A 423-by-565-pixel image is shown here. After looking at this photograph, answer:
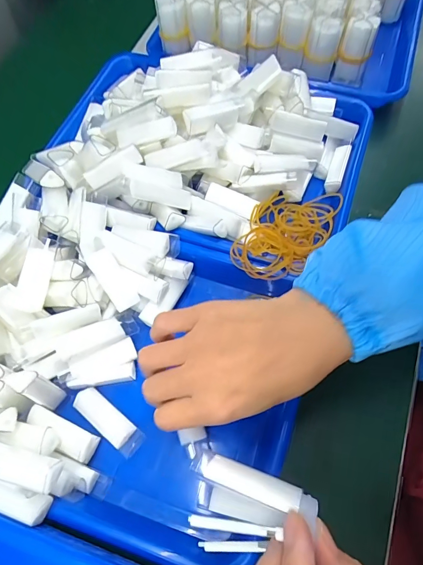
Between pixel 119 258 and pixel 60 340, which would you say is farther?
pixel 119 258

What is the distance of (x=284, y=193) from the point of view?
15.01 inches

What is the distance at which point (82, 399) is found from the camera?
0.293 meters

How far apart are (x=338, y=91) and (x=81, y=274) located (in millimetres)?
358

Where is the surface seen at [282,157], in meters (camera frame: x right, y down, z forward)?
(0.073, -0.124, 0.385)

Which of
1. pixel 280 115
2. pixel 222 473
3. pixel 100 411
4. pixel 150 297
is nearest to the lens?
pixel 222 473

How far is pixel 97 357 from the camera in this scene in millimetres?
297

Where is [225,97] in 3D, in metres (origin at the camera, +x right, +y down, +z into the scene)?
(0.014, -0.181, 0.389)

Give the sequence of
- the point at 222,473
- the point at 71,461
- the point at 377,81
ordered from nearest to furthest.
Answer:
1. the point at 222,473
2. the point at 71,461
3. the point at 377,81

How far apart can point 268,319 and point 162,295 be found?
0.134 metres

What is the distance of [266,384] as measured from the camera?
21.4 centimetres

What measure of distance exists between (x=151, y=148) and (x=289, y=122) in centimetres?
14.2

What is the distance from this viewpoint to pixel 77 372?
0.288 m

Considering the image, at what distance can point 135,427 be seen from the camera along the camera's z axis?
282mm

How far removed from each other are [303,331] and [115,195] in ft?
0.768

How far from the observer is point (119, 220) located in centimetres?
34.9

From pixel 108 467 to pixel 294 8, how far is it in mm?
515

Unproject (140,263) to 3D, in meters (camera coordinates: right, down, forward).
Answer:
(-0.064, -0.014, 0.329)

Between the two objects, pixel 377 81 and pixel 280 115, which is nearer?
pixel 280 115

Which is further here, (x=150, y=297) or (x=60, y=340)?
(x=150, y=297)

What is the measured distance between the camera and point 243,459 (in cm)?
26.4

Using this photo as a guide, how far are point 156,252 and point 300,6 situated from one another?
34.2 cm

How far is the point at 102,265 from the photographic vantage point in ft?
1.042
